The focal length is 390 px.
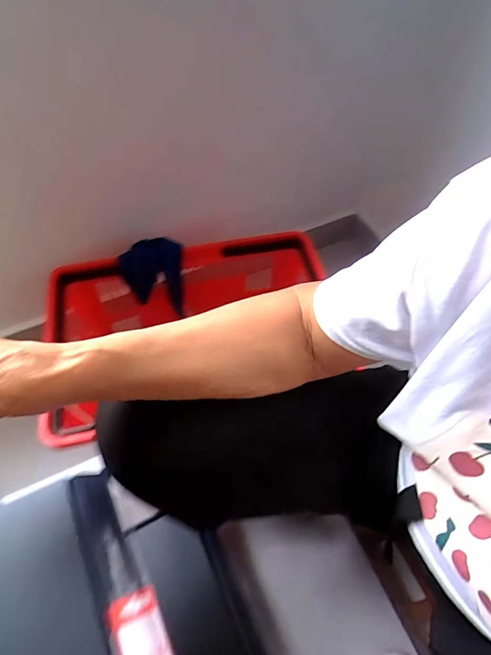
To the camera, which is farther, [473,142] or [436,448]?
[473,142]

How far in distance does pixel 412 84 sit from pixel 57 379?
0.407 meters

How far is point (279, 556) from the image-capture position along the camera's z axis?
626 millimetres

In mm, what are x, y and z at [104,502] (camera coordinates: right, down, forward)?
(-131, 163, 359)

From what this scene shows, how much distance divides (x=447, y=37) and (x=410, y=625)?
0.767 meters

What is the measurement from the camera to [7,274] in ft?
2.395

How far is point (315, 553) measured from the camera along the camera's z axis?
63.7 cm

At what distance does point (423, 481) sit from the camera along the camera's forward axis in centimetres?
36.0

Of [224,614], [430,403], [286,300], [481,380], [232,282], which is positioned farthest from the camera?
[232,282]

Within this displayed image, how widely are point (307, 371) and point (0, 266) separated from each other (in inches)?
24.97

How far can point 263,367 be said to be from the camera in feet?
1.100

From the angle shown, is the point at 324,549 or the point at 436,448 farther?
the point at 324,549

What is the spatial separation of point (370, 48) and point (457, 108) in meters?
0.186

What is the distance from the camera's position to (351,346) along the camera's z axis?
33.3 centimetres

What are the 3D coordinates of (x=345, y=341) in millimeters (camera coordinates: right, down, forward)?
(86, 12, 333)

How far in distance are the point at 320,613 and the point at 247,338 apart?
0.534 meters

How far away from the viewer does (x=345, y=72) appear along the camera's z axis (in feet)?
1.083

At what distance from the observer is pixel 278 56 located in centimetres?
30.8

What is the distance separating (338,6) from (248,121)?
196mm

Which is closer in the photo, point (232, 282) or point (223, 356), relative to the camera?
point (223, 356)

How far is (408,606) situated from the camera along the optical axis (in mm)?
611

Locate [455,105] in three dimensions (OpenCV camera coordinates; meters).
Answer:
(0.230, -0.243, 0.422)

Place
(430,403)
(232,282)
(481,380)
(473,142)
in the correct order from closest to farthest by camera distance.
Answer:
(481,380)
(430,403)
(473,142)
(232,282)
